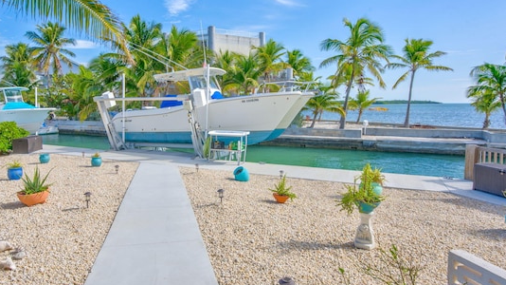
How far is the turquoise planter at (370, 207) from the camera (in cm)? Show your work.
Opposite edges: (358, 203), (378, 205)
Real size: about 24.4 cm
Size in the image = sqrt((378 - 358)^2 + (205 - 203)^2) = 20 px
Focal length: about 310 px
Depth = focal length * real size / size in the image = 310 * 24.4 / 20 = 378.2 cm
